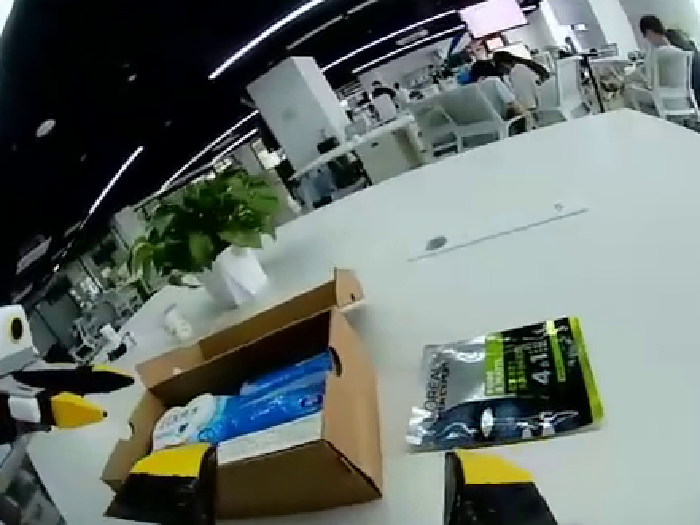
1. Tell me the distance from the viewpoint to the dark green-and-silver pouch near (513, 387). A rough figure will do. Write numbers in words.
twenty-four centimetres
2. need distance pixel (454, 271) to the dark green-and-silver pouch near (513, 387)
A rough figure will do. Write numbers in words.
twenty-two centimetres
3. i need the depth for pixel (180, 180)
A rough figure will do. Write numbers in words.
five hundred sixty-two centimetres
4. What's the camera depth reading for pixel (419, 26)? A rough figure will do. Write numbers in words.
five hundred fourteen centimetres
5. From this vantage point, how far off is pixel (371, 355)? A rough figure will do. Write numbers in words.
thirty-seven centimetres
6. How far away from the viewer does pixel (484, 293) sit? A rough figure will do. Write numbers in words.
thirty-six centimetres
7. which is nearer, pixel (454, 271) or pixel (521, 156)
pixel (454, 271)
8. How far back from the lens is pixel (492, 250)? A rough figure will do. Write numbers in words.
forty-three centimetres
